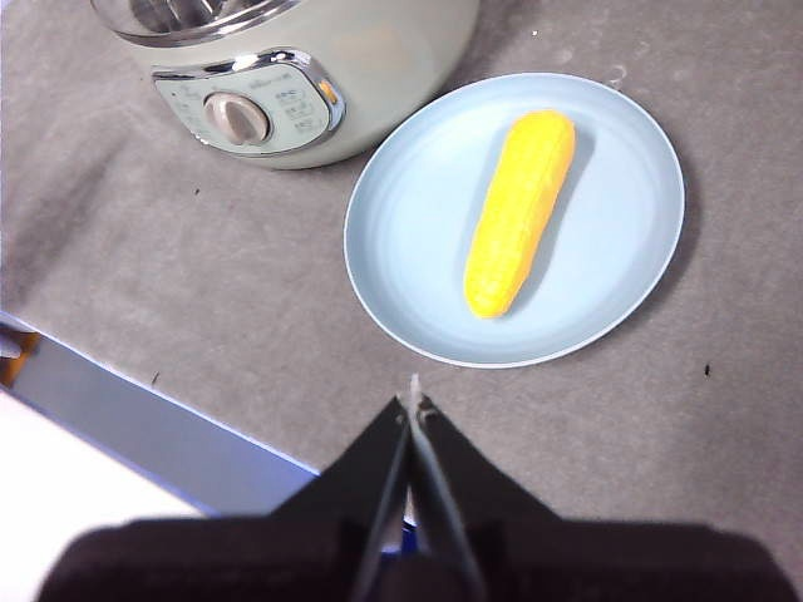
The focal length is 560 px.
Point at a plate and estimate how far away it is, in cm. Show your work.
Pixel: (609, 241)
Edge pixels: (345, 220), (681, 220)
Apparent span = 681 − 345 = 336 px
Physical span ≈ 19.9 cm
Depth = focal length × physical span / apparent span = 560 × 19.9 / 336 = 33.2 cm
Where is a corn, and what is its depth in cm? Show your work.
Pixel: (540, 143)
Edge pixels: (479, 316), (552, 111)
Apparent span = √((552 − 479)² + (316 − 111)²) = 218 px
Physical span ≈ 13.1 cm
Depth = focal length × physical span / apparent span = 560 × 13.1 / 218 = 33.7 cm
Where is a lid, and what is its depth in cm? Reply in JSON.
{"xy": [143, 21], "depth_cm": 37.1}
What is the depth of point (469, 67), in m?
0.42
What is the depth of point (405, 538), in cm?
18.6
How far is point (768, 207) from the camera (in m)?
0.31
